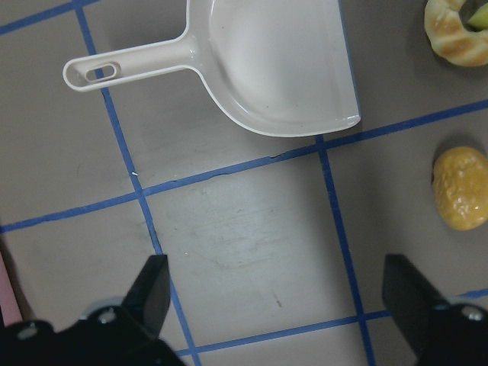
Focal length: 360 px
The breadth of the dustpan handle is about 3.0 cm.
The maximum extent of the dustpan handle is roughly 13.0 cm.
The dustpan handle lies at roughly 35.2 cm from the camera.
